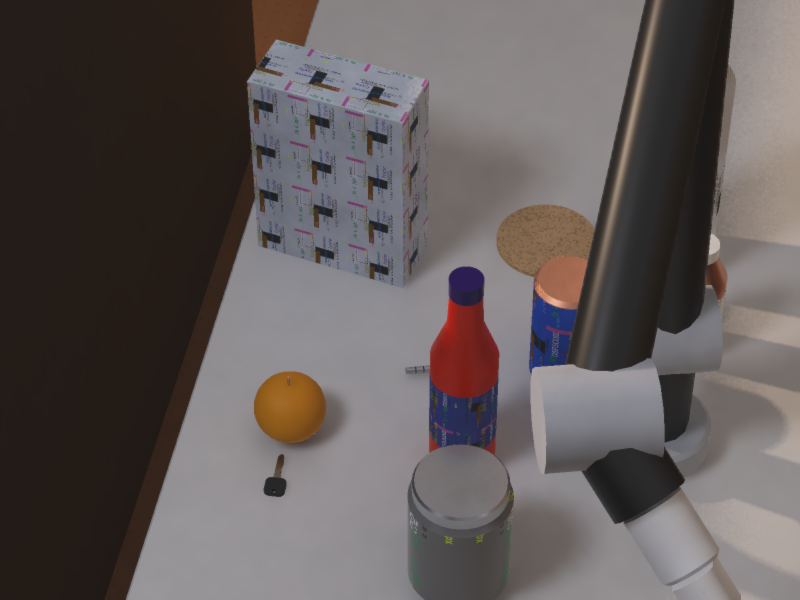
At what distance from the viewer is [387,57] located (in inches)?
96.09

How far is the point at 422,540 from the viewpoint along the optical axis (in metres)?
1.883

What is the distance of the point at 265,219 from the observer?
2211mm

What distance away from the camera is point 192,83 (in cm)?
305.9

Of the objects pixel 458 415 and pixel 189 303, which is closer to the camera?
pixel 458 415

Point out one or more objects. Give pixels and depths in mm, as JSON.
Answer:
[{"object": "bottle", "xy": [464, 369], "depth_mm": 1931}, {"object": "box", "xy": [340, 161], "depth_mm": 2112}]

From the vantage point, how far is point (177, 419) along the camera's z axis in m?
3.144

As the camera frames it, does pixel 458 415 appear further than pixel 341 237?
No

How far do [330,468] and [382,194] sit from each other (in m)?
0.266

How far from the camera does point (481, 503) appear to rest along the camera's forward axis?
1.858m

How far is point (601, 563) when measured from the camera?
197.2 centimetres

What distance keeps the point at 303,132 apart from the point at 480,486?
1.373 ft

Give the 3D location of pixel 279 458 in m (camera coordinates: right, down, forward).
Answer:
(-0.109, 0.143, 2.051)

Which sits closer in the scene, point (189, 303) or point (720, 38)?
point (720, 38)

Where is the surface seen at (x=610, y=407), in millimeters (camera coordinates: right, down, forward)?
(143, 73, 1540)

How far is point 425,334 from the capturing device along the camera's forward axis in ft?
7.087

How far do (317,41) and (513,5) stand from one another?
223 millimetres

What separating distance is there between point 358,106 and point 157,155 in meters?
0.896
